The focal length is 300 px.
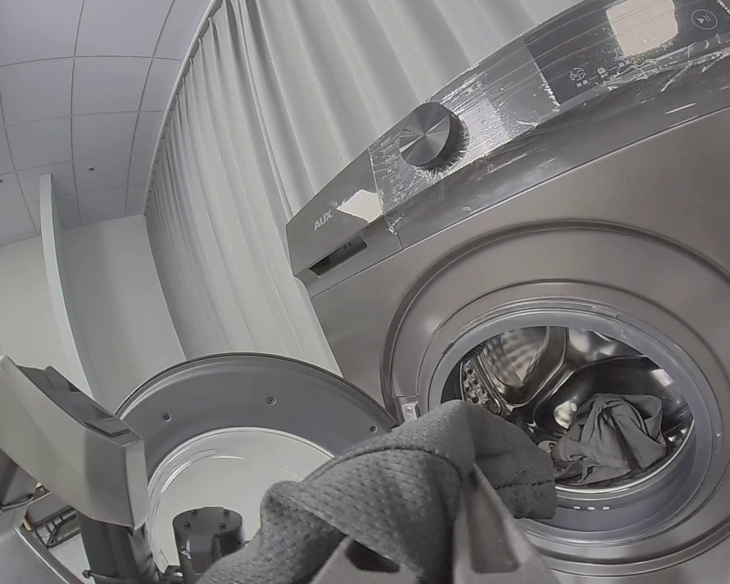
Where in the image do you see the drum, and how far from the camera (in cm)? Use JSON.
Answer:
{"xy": [604, 439], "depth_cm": 33.3}

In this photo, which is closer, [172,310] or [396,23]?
[396,23]

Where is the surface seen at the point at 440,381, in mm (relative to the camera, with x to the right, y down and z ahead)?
(87, 106, 343)

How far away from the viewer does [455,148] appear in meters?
0.24

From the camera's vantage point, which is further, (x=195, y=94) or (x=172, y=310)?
(x=172, y=310)

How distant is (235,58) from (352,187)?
1819 mm

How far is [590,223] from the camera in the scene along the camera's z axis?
0.19m

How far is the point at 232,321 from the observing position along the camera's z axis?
2103 millimetres

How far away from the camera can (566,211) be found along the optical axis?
197 mm

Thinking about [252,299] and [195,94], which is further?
[195,94]

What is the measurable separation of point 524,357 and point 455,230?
1.406ft

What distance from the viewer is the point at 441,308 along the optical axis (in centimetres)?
32.2

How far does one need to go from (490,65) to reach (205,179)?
7.306 ft

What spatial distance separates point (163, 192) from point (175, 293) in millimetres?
1095

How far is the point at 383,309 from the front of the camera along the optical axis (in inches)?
14.67

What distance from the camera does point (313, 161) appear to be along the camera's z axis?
1.15 m

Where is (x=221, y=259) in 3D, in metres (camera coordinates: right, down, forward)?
(-0.957, -0.214, 1.986)

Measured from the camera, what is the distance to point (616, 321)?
189 millimetres
